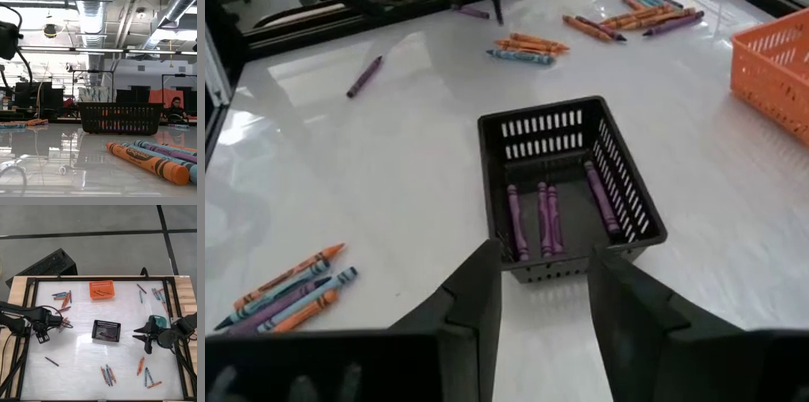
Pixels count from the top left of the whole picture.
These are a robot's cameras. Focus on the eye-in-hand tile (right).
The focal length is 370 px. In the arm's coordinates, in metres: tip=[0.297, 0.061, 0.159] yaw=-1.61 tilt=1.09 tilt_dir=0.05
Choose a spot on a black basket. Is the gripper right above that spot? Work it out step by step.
Black basket: at (571, 187)
Going straight down, the gripper lands at: (571, 395)
Offset right in the picture ≈ 0.017 m
Offset up in the picture ≈ 0.168 m
Picture right, in the arm's axes = (cos(yaw), sin(yaw)) = (cos(-1.61), sin(-1.61)) = (-0.039, -0.999)
Picture up, in the arm's axes = (-sin(yaw), cos(yaw)) = (0.999, -0.039)
Move = offset right × picture right + offset up × picture up = 0.017 × (-0.039, -0.999) + 0.168 × (0.999, -0.039) = (0.167, -0.024) m
Goal = tip + move = (0.297, 0.061) + (0.167, -0.024) = (0.464, 0.037) m
Length of the move = √(0.167² + (-0.024)²) = 0.169 m
Lined up (within 0.02 m)? 0.169 ≥ 0.02, so no
